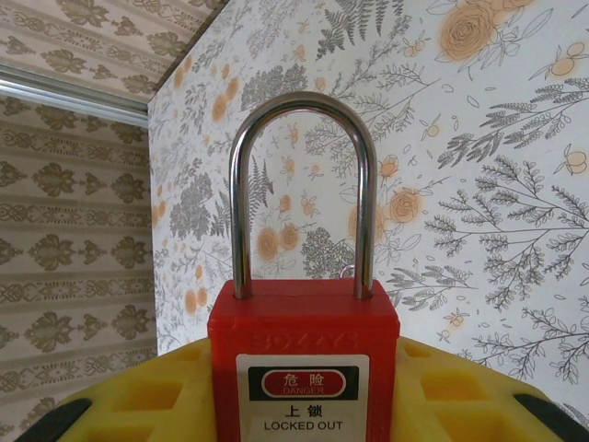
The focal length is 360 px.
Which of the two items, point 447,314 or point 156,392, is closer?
point 156,392

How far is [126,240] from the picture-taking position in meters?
0.75

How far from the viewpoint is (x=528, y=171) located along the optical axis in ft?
0.77

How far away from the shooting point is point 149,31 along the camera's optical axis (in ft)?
2.04

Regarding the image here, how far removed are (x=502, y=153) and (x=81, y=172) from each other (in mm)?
752

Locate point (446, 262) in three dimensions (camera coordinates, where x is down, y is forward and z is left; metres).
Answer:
(0.032, 0.273, -0.114)

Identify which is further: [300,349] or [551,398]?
[551,398]

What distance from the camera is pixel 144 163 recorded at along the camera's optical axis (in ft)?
2.68

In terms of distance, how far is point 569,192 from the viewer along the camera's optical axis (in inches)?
8.62

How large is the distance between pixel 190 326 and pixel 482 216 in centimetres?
46.8

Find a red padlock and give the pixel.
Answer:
[305, 358]

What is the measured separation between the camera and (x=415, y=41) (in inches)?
11.94

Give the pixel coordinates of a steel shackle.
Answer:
(303,106)

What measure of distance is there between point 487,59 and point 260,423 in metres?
0.28

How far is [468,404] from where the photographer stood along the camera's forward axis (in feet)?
0.20

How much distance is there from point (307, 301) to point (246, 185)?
0.093ft

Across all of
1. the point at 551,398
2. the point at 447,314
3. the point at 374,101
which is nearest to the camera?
the point at 551,398

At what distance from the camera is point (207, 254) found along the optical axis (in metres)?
0.54

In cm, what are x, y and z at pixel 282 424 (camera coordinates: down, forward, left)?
(4.6, 8.0, 0.3)
